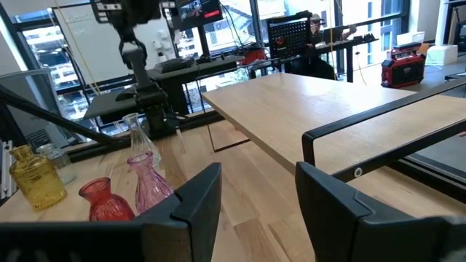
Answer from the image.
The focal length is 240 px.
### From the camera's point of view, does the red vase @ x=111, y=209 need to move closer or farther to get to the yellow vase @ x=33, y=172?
farther

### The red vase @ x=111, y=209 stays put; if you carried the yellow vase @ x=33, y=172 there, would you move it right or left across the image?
right

